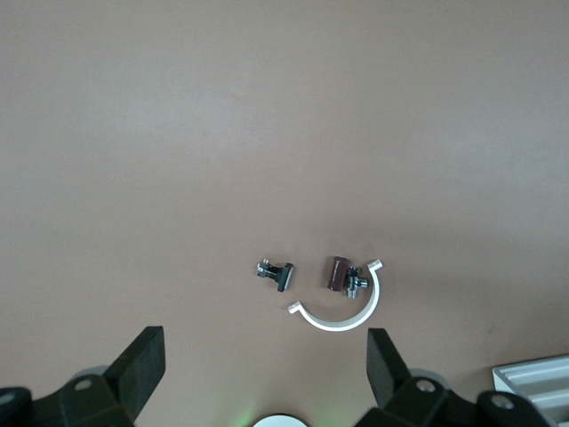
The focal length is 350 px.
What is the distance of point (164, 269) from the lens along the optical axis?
673mm

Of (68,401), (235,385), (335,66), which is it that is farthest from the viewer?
(235,385)

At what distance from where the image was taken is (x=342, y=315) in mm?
679

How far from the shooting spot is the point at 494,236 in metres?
0.65

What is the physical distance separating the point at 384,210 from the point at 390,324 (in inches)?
8.97

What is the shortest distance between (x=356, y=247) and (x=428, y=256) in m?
0.14

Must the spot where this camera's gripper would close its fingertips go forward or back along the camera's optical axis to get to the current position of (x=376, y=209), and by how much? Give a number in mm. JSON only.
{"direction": "forward", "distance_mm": 481}

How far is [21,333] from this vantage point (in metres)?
0.70

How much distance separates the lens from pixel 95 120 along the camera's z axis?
2.074ft

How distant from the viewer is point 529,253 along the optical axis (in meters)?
0.65

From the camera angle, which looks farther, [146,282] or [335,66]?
[146,282]

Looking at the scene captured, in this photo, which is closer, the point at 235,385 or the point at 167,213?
the point at 167,213

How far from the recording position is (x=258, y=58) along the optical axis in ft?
2.00

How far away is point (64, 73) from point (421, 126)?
656 mm

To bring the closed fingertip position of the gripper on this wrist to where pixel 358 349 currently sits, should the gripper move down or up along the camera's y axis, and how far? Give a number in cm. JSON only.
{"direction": "down", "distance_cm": 20.2}

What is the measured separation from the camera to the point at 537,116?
613 mm

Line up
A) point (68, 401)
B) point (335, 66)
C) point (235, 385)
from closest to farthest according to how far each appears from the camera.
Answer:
point (68, 401) → point (335, 66) → point (235, 385)

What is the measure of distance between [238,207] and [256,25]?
1.065 ft

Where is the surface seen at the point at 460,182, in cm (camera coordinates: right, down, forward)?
(32.1, -6.4, 63.4)

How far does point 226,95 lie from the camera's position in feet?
2.03

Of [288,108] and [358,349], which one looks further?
[358,349]

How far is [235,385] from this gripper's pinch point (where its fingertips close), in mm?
621

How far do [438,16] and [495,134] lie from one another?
0.23 metres

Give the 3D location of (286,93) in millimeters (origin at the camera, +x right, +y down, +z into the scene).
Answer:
(-1, -221, 617)

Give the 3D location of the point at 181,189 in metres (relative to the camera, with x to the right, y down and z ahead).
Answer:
(-0.199, -0.052, 0.648)

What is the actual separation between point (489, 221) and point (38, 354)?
938 millimetres

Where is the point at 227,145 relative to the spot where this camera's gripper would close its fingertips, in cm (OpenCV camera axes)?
(-10.0, -19.4, 46.9)
